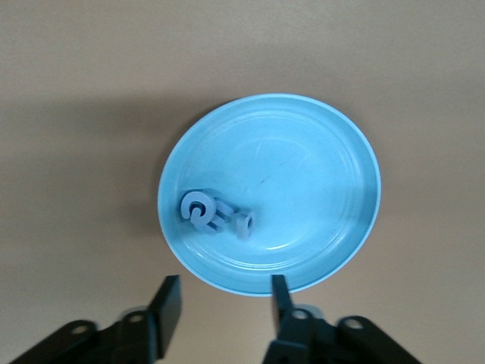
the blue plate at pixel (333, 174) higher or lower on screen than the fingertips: higher
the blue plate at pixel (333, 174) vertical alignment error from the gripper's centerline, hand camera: up: 2.2 inches
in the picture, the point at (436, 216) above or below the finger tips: above
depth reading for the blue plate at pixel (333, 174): 10.4 inches
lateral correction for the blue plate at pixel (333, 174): right
